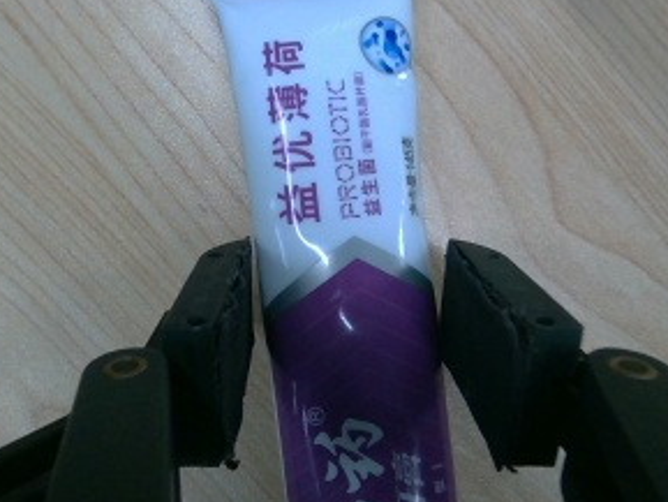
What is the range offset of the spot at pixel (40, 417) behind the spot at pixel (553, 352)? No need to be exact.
Depth difference is 44 mm.
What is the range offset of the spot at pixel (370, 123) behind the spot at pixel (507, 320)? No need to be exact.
Depth difference is 29 mm.
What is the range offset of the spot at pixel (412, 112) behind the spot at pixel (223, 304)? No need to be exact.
Depth difference is 32 mm.
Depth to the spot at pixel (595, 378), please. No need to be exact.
It's roughly 65 mm from the lens.
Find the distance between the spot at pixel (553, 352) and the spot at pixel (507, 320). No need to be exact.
Around 7 mm.
